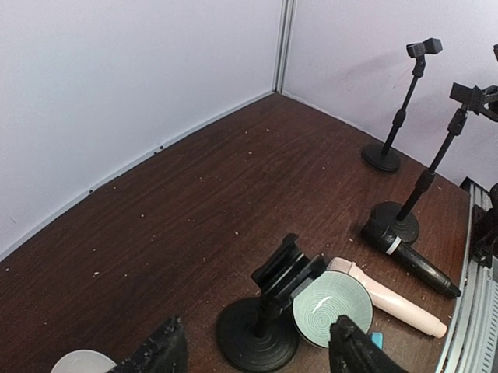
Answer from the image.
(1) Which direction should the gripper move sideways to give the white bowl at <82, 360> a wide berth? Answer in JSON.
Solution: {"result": "right"}
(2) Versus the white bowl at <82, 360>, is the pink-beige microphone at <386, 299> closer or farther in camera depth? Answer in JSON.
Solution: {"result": "farther"}
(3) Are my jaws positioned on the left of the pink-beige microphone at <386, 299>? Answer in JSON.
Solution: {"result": true}
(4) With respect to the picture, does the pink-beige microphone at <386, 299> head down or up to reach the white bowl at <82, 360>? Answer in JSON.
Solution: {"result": "down"}
